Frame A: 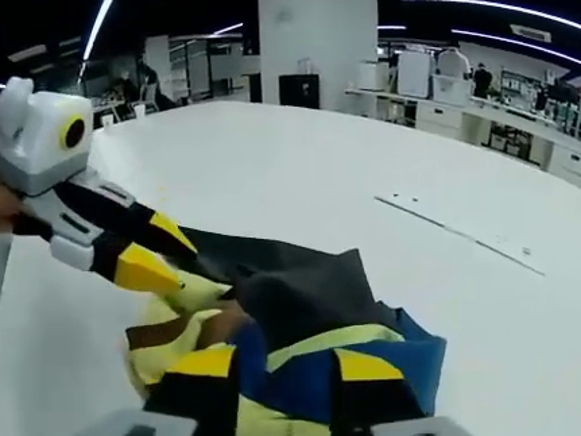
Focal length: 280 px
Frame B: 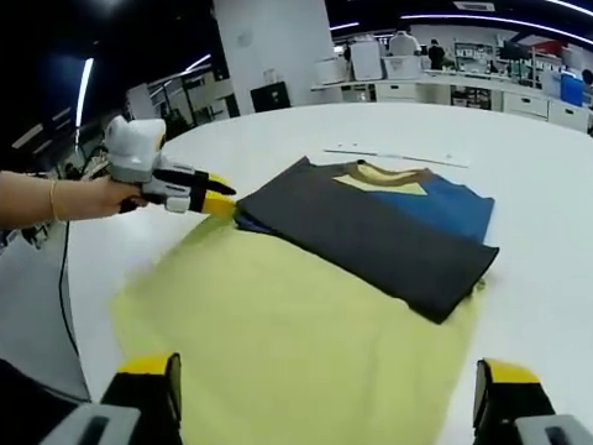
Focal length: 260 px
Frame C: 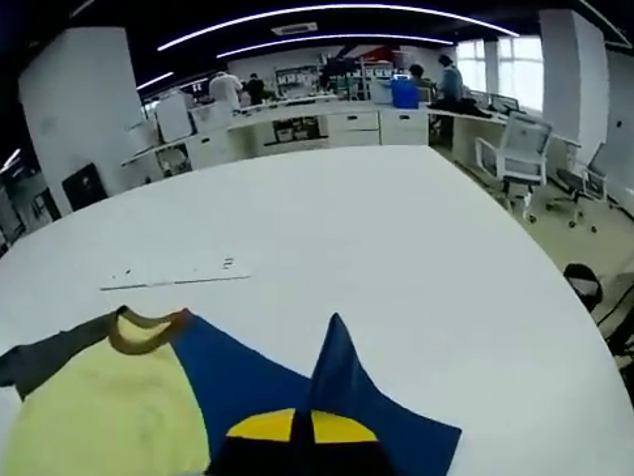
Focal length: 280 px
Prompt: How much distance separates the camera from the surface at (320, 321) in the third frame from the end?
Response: 0.6 feet

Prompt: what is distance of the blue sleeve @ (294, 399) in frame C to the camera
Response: 0.6 feet

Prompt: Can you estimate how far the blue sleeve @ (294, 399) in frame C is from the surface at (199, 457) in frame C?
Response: 0.3 feet

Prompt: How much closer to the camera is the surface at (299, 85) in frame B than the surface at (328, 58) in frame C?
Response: 7.7 feet

